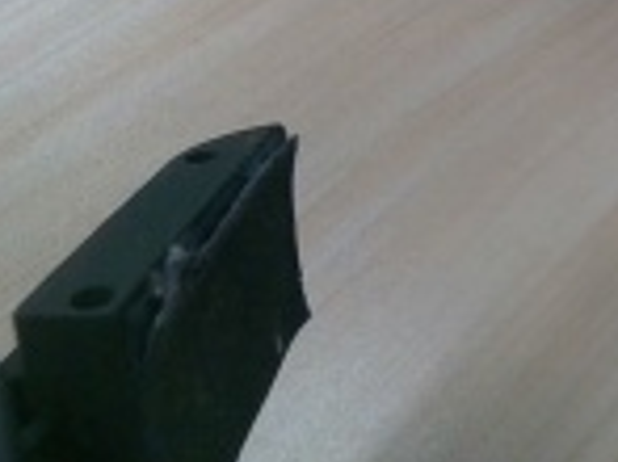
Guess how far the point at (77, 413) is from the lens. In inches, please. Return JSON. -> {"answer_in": 2.9}
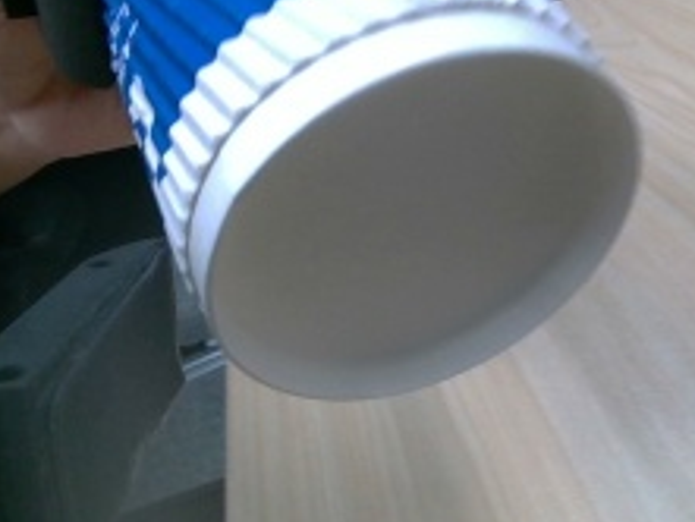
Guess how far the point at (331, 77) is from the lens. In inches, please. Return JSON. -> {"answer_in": 2.9}
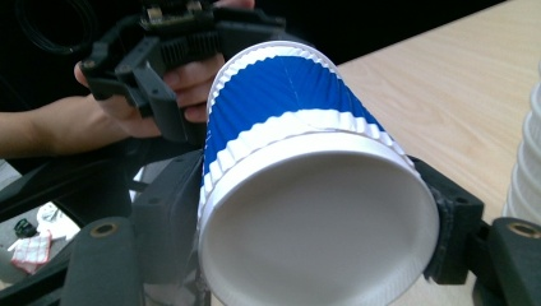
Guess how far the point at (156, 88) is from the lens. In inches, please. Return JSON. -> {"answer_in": 4.7}
